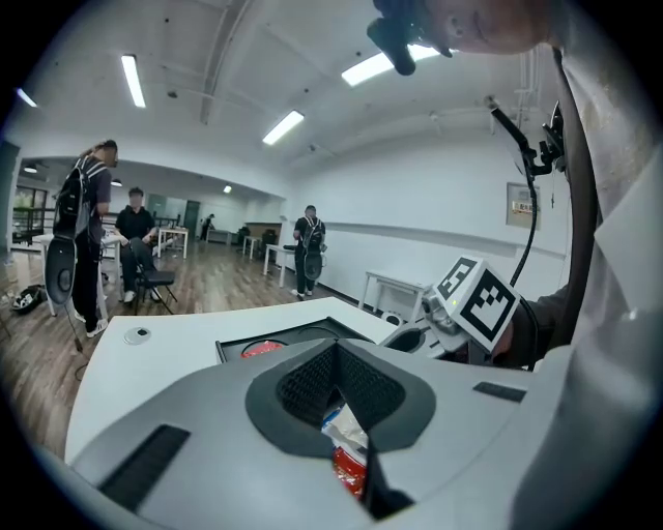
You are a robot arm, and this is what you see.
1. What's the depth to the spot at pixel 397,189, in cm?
230.0
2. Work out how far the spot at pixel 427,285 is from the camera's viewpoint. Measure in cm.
175.4
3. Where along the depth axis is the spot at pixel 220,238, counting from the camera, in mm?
5162
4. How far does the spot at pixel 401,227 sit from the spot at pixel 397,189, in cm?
62.8
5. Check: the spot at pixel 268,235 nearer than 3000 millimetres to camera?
Nope.
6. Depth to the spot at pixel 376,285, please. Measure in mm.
2609
